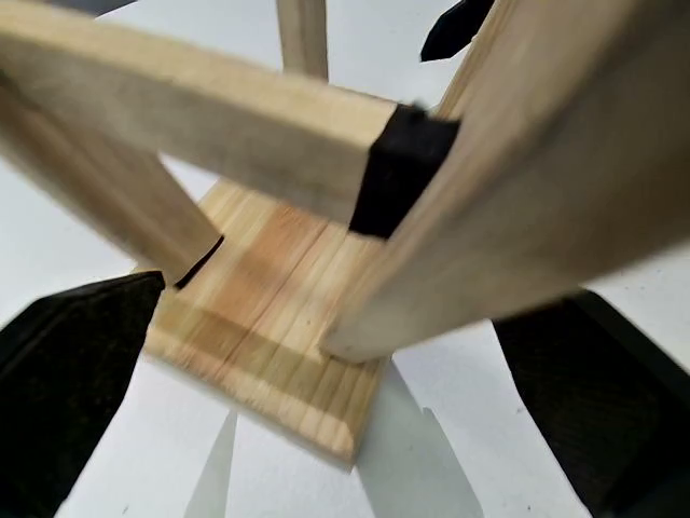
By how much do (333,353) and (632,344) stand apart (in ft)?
0.415

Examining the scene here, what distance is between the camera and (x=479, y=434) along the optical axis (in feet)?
0.511

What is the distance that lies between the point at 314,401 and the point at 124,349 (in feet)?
0.313

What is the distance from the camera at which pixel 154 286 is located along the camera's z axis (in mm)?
92

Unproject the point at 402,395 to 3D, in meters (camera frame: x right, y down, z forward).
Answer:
(0.029, 0.061, 0.164)

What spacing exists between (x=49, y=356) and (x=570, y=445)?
98mm

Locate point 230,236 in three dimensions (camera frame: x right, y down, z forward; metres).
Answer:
(-0.072, -0.023, 0.206)

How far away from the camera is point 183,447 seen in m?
0.147

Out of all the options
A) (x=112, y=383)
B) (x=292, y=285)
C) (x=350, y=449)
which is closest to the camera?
(x=112, y=383)

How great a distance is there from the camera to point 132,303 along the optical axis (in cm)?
8.2

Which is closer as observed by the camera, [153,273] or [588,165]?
[588,165]

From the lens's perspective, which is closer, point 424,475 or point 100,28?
point 100,28

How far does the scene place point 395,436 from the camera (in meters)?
0.153

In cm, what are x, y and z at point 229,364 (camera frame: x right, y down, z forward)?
(-5.8, 4.5, 16.4)

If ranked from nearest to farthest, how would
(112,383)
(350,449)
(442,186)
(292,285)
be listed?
(442,186) → (112,383) → (350,449) → (292,285)

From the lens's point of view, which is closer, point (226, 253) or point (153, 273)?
point (153, 273)

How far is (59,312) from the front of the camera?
61 mm

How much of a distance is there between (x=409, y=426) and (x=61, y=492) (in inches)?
5.15

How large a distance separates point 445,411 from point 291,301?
98 mm

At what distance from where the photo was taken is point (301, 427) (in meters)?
0.149

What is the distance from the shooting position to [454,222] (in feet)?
0.167

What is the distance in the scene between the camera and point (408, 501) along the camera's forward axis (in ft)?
0.458

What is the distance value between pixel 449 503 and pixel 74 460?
138 mm
